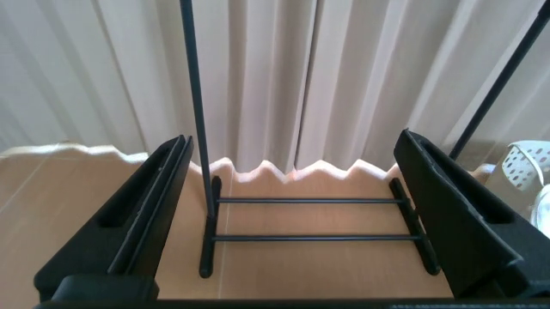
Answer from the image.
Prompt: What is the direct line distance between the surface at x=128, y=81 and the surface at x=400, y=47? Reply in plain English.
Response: About 90.5 cm, straight-line.

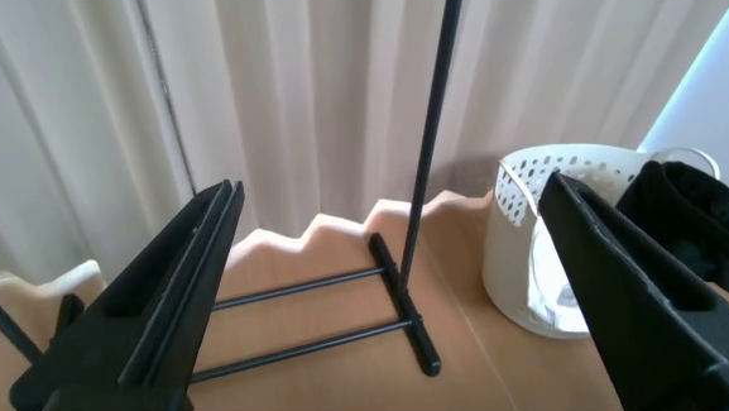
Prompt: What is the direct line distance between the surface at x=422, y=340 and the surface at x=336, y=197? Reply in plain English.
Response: About 44.9 cm, straight-line.

